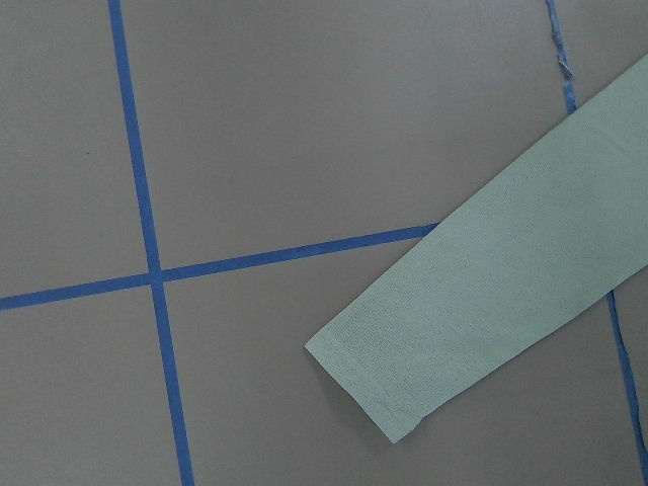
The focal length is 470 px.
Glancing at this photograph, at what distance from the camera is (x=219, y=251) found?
404mm

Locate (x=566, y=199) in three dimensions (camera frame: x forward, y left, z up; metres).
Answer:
(0.438, -0.225, 0.043)

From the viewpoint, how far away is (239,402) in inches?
15.61

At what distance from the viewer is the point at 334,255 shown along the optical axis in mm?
414

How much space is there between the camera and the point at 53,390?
0.38 metres

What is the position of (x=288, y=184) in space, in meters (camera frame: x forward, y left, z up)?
(0.414, 0.032, 0.054)

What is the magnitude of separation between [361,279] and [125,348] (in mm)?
207

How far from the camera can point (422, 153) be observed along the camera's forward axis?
0.43 metres

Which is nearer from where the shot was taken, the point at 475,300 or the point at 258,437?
the point at 258,437

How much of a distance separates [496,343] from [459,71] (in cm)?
25.2

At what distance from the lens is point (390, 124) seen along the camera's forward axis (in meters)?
0.43

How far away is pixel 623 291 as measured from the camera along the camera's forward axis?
17.29 inches

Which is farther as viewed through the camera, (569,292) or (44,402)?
(569,292)

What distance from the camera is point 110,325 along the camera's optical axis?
0.39 meters

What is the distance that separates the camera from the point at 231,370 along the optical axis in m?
0.40

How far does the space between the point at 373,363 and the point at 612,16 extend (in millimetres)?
410

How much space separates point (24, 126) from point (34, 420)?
0.24m

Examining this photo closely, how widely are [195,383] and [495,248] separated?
288 mm

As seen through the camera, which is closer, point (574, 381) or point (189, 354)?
point (189, 354)

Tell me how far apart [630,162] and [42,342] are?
1.806 ft

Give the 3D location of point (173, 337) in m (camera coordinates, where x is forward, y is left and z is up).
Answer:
(0.395, 0.126, -0.077)
